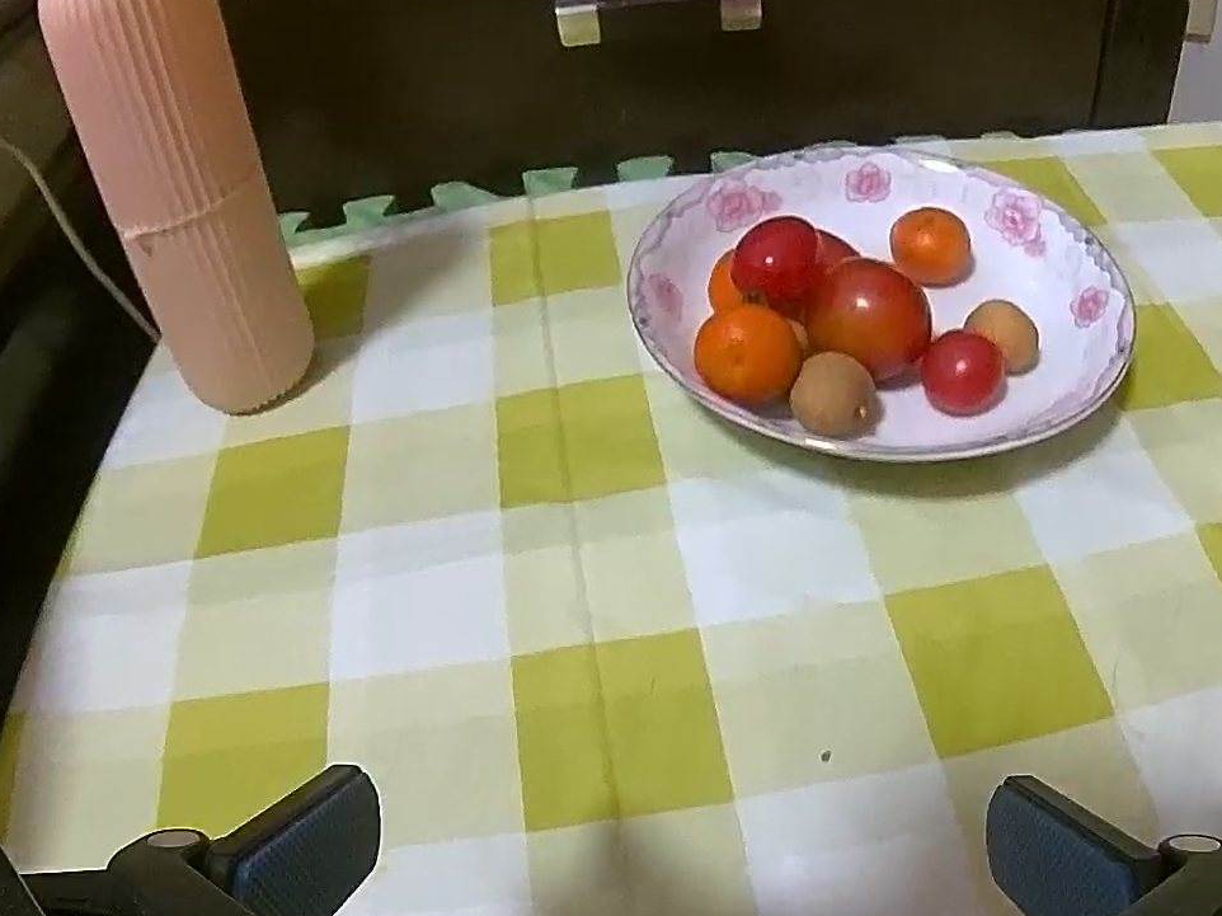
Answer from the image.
Q1. Which way would a fan aimed from the tall pink ribbed cylinder seen at (131, 13) at the orange fruit seen at (745, 351) push the air, left or right as seen by the camera?
(1) left
(2) right
A1. (2) right

Q2. If a robot that mixes up left and right were told to grab the one on the right in this view, which of the tall pink ribbed cylinder seen at (131, 13) or the orange fruit seen at (745, 351) would it grab?
(1) the orange fruit
(2) the tall pink ribbed cylinder
A2. (2) the tall pink ribbed cylinder

Q3. Which would you need a bigger bag to carry, the orange fruit seen at (745, 351) or the white floral plate seen at (1034, 259)?
(1) the orange fruit
(2) the white floral plate
A3. (2) the white floral plate

Q4. Sweeping upward from the bottom border of the picture, would the tall pink ribbed cylinder seen at (131, 13) be reached after the orange fruit seen at (745, 351)?
(1) no
(2) yes
A4. (2) yes

Q5. Is the arm less likely to bump nearby things while moving the white floral plate seen at (1034, 259) than while moving the orange fruit seen at (745, 351)?
(1) yes
(2) no
A5. (2) no

